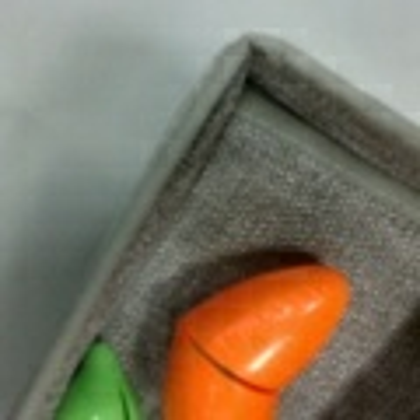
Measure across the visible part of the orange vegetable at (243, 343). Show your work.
Real size ≈ 4.2 cm
Opposite edges: (173, 343), (320, 343)
Apparent size = 320 - 173 = 147 px
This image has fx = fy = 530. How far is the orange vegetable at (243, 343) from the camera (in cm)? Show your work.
Distance = focal length * real size / apparent size = 530 * 4.2 / 147 = 15.1 cm
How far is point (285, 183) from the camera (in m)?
0.163
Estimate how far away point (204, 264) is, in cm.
16.9
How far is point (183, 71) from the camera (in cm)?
24.5
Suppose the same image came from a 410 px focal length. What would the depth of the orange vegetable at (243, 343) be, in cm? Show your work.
Distance = focal length * real size / apparent size = 410 * 4.2 / 147 = 11.7 cm
